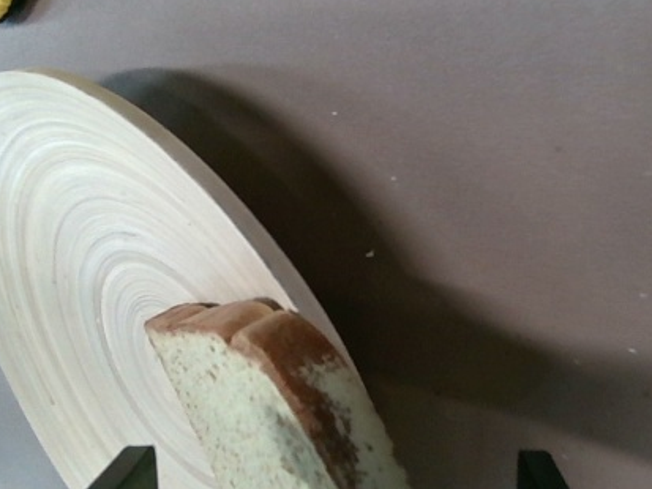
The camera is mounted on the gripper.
The separation between the fingertips and the bread slice at 289,428 measures 0.8 in.
Moving straight along its axis, the tool tip reaches the level of the pale wooden plate at 92,226 after 4.7 in.
I need to move sideways to line up with the pale wooden plate at 92,226, and the move is 4.7 in left.
Judging by the wrist camera, the tool tip reaches alignment with the pale wooden plate at 92,226 by moving up.
